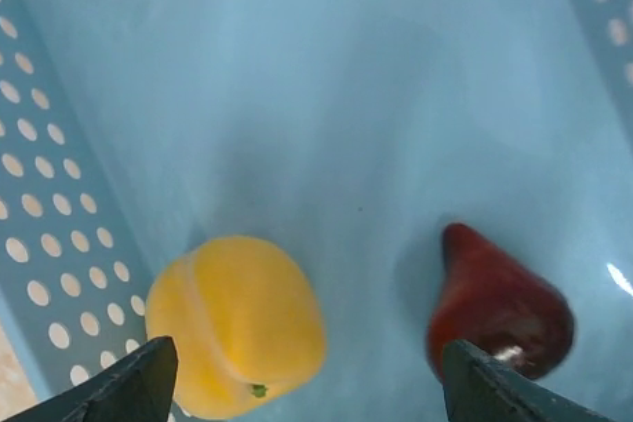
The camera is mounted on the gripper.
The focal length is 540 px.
Rotating the image by a half turn, which half holds the blue basket at (111, 112), left or right?
Answer:
right
Which side should I shove the blue basket at (111, 112) from, left or right, so it slides out of the frame across the more distant side edge?
Answer:
left
A gripper heading camera-left to come level with the red fruit at (497, 305) halts here. Which error is this, stopped short or overshot?
Answer:
overshot
